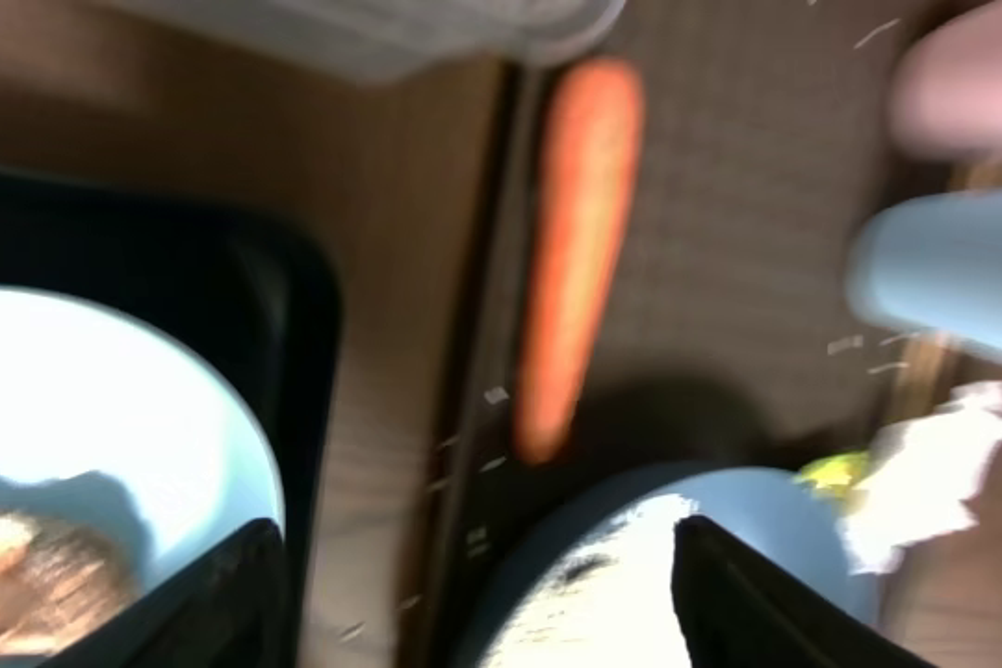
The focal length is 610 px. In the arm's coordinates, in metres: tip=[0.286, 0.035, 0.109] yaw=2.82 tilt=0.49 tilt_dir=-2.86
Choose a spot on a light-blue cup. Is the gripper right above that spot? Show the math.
Light-blue cup: pixel (960, 269)
Going straight down, the gripper lands at: (337, 376)
Gap right in the image ≈ 0.238 m
Gap up in the image ≈ 0.034 m
Image right, in the arm's axes = (cos(yaw), sin(yaw)) = (cos(2.82), sin(2.82)) = (-0.949, 0.316)
Image up, in the arm's axes = (-sin(yaw), cos(yaw)) = (-0.316, -0.949)
Move = gap right × image right + gap up × image up = 0.238 × (-0.949, 0.316) + 0.034 × (-0.316, -0.949) = (-0.237, 0.043) m
New position = tip + move = (0.286, 0.035) + (-0.237, 0.043) = (0.049, 0.078) m
Length of the move = √((-0.237)² + 0.043²) = 0.241 m
Lined up (within 0.02 m)? 0.241 ≥ 0.02, so no
